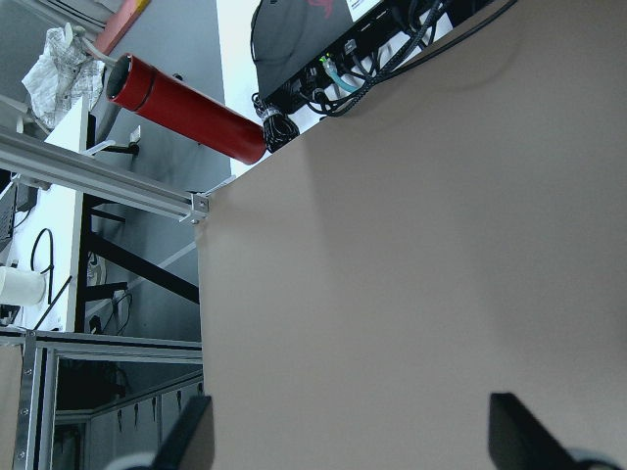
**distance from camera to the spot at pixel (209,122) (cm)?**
Approximately 62.1cm.

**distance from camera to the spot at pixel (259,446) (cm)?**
Approximately 51.2cm.

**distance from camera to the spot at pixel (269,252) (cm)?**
Approximately 56.8cm.

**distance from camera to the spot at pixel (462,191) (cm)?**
Approximately 38.6cm.

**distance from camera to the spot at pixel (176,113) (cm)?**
Approximately 59.3cm.

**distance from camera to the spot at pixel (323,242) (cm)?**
Approximately 50.6cm.

